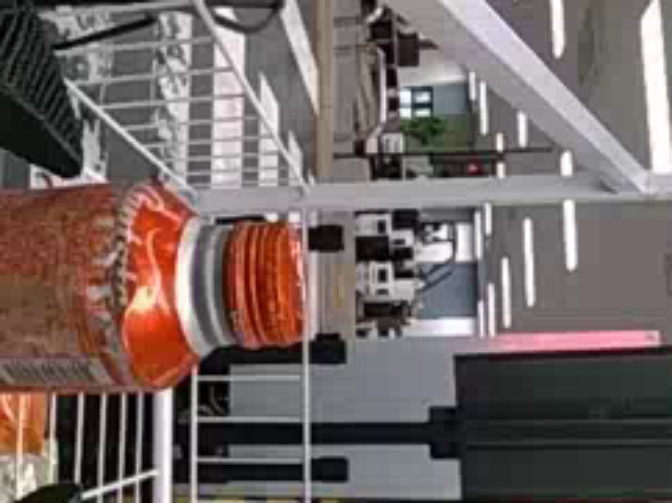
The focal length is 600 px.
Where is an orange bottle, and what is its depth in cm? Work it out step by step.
Position in the image: (43, 290)
Endpoints: (72, 187), (72, 390)
Span in the image = 390 − 187 = 203 px
Actual span ≈ 5.9 cm
Depth = focal length × actual span ÷ span in the image = 600 × 5.9 ÷ 203 = 17.4 cm
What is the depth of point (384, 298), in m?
8.707
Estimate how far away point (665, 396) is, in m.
1.229
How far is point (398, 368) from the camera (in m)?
1.869
